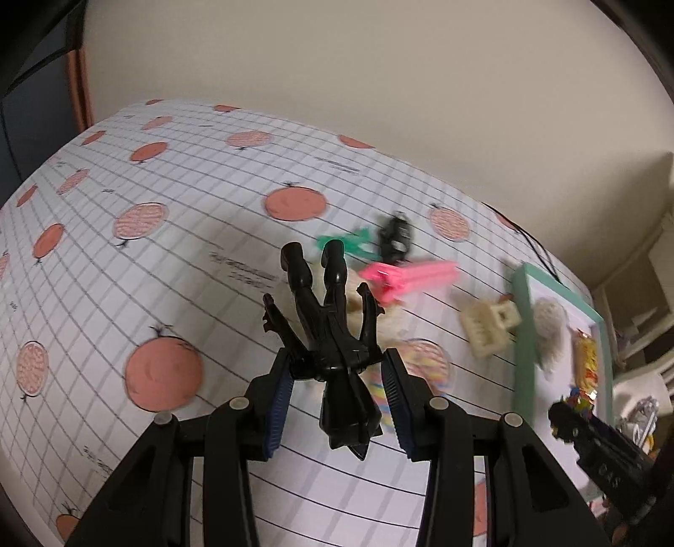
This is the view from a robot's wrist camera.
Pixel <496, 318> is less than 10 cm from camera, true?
no

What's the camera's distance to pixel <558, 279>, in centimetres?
approximately 31.6 cm

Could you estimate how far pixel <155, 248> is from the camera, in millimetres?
approximately 207 mm

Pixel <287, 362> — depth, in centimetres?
approximately 10.4 cm

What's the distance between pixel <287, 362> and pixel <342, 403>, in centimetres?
approximately 2.8 cm

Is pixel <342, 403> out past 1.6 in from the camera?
yes

